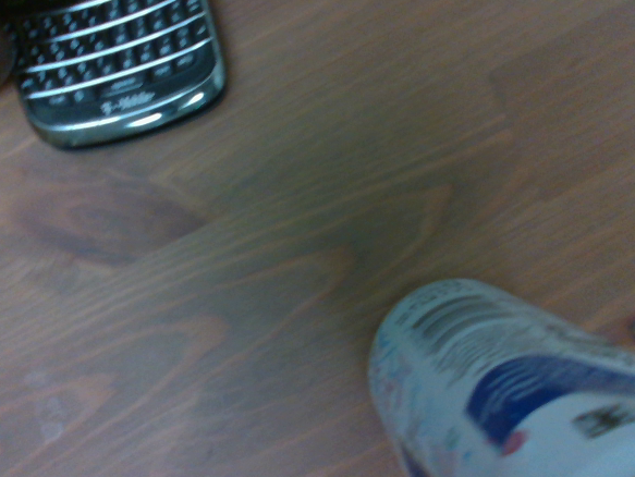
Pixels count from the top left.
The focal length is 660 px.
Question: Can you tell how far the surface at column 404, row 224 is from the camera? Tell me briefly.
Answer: The surface at column 404, row 224 has a depth from the camera of 0.216 m.

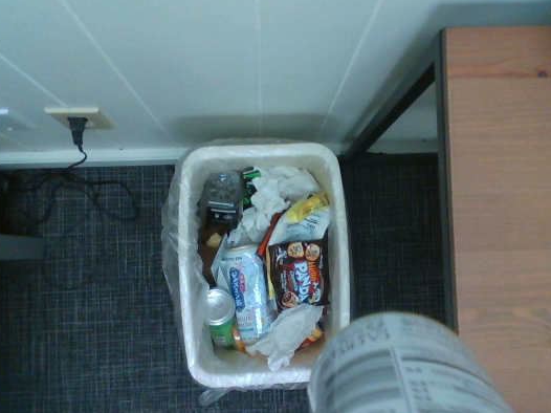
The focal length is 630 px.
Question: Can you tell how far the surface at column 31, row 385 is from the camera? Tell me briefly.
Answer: The surface at column 31, row 385 has a depth from the camera of 1.167 m.

